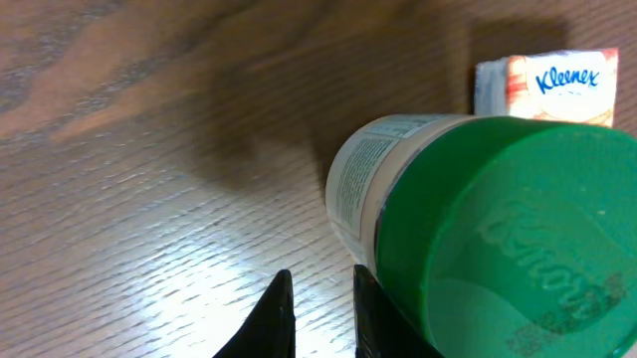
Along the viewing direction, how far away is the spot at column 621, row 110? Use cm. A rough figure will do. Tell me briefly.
I'd estimate 17 cm.
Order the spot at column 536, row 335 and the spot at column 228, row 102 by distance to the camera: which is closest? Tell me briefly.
The spot at column 536, row 335 is closest.
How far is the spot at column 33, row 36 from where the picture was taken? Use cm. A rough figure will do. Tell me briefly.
11 cm.
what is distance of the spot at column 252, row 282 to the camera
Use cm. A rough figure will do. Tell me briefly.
Close to 15 cm.
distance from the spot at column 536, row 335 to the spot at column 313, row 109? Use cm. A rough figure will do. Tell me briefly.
The distance is about 10 cm.
